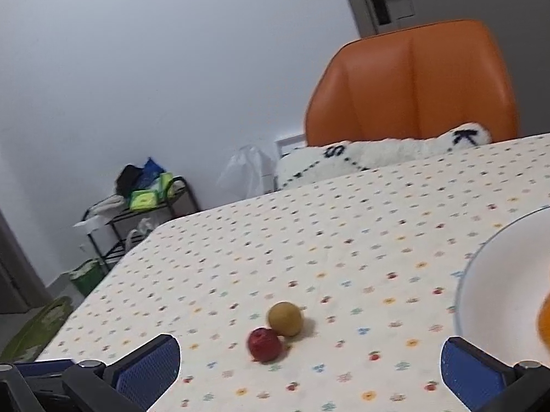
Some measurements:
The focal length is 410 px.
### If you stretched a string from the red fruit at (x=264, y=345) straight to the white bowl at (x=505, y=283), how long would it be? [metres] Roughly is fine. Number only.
0.16

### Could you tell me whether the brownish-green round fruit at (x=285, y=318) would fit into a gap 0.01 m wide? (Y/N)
N

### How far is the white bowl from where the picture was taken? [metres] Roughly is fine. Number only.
0.24

